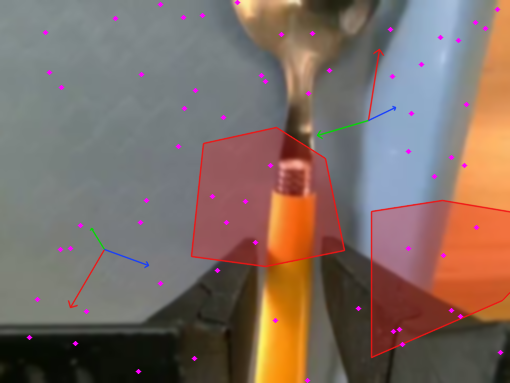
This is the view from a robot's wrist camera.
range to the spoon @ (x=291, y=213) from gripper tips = 16 mm
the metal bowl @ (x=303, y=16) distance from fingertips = 67 mm
